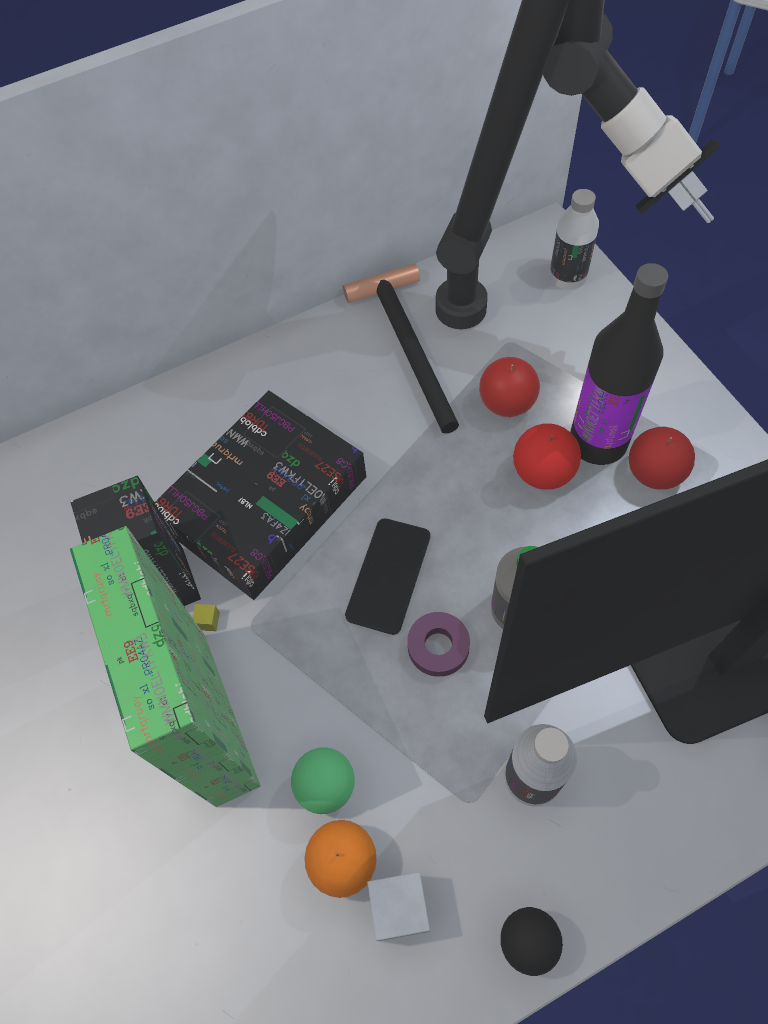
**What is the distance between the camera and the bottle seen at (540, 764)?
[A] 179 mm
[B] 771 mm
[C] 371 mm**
[B]

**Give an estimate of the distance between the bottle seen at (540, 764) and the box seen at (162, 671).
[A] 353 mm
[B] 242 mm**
[A]

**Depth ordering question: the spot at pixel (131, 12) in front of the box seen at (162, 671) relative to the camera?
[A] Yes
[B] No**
[B]

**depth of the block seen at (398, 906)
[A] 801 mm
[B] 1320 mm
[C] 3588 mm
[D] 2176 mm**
[A]

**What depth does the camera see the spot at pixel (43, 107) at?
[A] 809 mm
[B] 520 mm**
[A]

